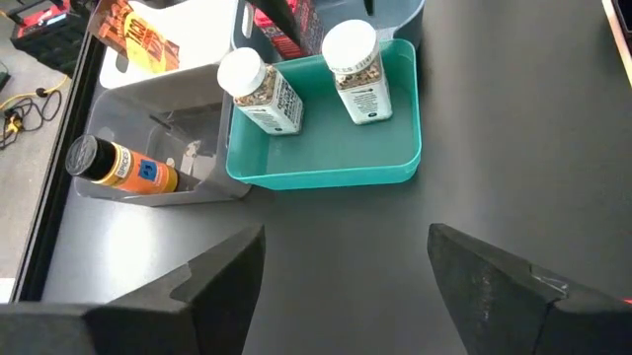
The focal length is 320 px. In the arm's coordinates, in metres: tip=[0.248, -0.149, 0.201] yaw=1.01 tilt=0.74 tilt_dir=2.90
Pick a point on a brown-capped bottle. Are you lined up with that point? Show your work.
Brown-capped bottle: at (119, 167)
Going straight down, the gripper lands at: (394, 273)
Error right in the image ~ -0.271 m
Error up in the image ~ 0.110 m
Image right, in the arm's axes = (cos(yaw), sin(yaw)) = (cos(1.01), sin(1.01)) = (0.532, 0.847)
Image up, in the arm's axes = (-sin(yaw), cos(yaw)) = (-0.847, 0.532)
Move = error right * image right + error up * image up = -0.271 * (0.532, 0.847) + 0.110 * (-0.847, 0.532) = (-0.237, -0.171) m
Goal = tip + move = (0.248, -0.149) + (-0.237, -0.171) = (0.011, -0.320) m
Distance to move = sqrt((-0.237)**2 + (-0.171)**2) = 0.292 m
Lined up (within 0.02 m)? 0.292 >= 0.02, so no
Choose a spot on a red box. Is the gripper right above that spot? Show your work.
Red box: at (307, 28)
Going straight down, the gripper lands at: (394, 273)
Error right in the image ~ -0.072 m
Error up in the image ~ 0.271 m
Image right, in the arm's axes = (cos(yaw), sin(yaw)) = (cos(1.01), sin(1.01)) = (0.532, 0.847)
Image up, in the arm's axes = (-sin(yaw), cos(yaw)) = (-0.847, 0.532)
Move = error right * image right + error up * image up = -0.072 * (0.532, 0.847) + 0.271 * (-0.847, 0.532) = (-0.268, 0.083) m
Goal = tip + move = (0.248, -0.149) + (-0.268, 0.083) = (-0.020, -0.066) m
Distance to move = sqrt((-0.268)**2 + 0.083**2) = 0.281 m
Lined up (within 0.02 m)? 0.281 >= 0.02, so no
